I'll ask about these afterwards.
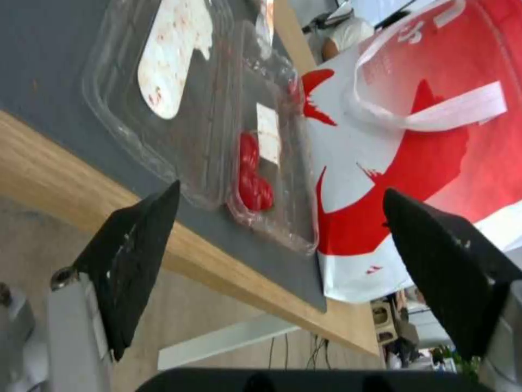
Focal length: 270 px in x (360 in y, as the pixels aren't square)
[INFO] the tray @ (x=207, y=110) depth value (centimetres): 23.3
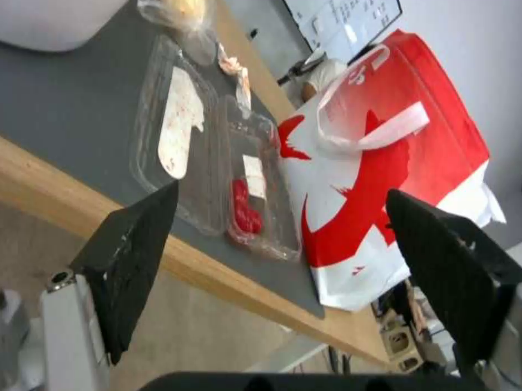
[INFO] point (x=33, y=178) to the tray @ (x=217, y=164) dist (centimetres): 20.2
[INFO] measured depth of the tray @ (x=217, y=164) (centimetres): 34.6
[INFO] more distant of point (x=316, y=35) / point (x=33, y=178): point (x=316, y=35)
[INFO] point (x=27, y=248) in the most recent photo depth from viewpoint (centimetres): 79.1
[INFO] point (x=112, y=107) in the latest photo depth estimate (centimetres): 23.8
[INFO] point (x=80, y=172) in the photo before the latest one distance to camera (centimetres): 13.0
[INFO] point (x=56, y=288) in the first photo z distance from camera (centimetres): 7.2
